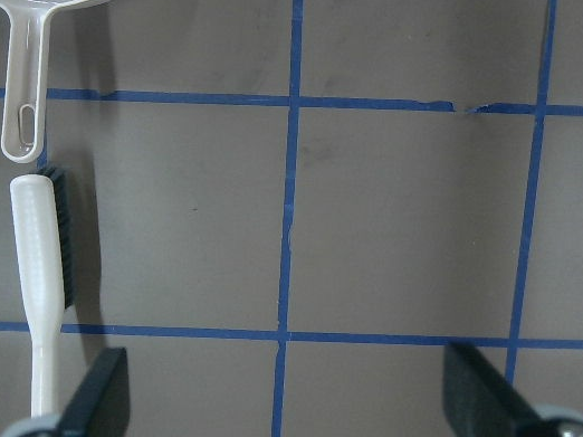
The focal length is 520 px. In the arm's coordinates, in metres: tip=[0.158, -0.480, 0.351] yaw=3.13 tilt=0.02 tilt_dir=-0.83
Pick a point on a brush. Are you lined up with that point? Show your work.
Brush: pixel (39, 207)
Spot straight below the gripper: (263, 200)
Offset right in the picture ≈ -0.201 m
Offset up in the picture ≈ 0.003 m
Picture right, in the arm's axes = (cos(yaw), sin(yaw)) = (cos(3.13), sin(3.13)) = (-1.000, 0.012)
Picture up, in the arm's axes = (-sin(yaw), cos(yaw)) = (-0.012, -1.000)
Move = offset right · picture right + offset up · picture up = -0.201 · (-1.000, 0.012) + 0.003 · (-0.012, -1.000) = (0.201, -0.005) m
Target = tip + move = (0.158, -0.480) + (0.201, -0.005) = (0.359, -0.485) m
Distance to move = √(0.201² + (-0.005)²) = 0.201 m
Lined up (within 0.02 m)? 0.201 ≥ 0.02, so no
